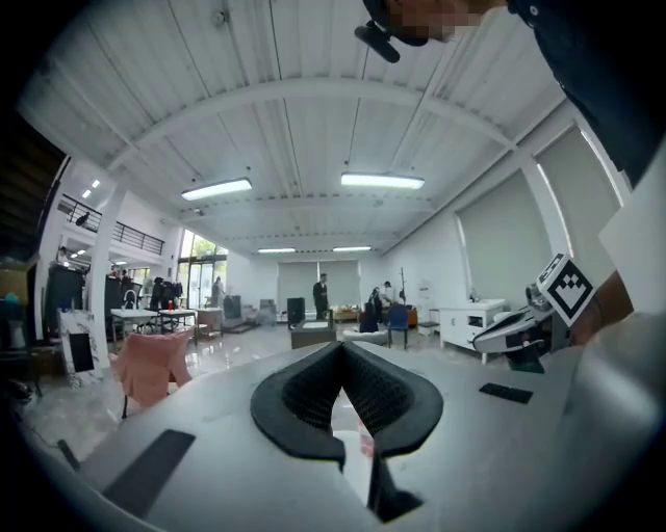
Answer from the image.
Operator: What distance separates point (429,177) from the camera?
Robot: about 2.23m
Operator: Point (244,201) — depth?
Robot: about 2.62m
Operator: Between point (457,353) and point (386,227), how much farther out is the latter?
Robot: about 2.28m
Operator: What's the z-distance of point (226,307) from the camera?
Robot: about 4.78m
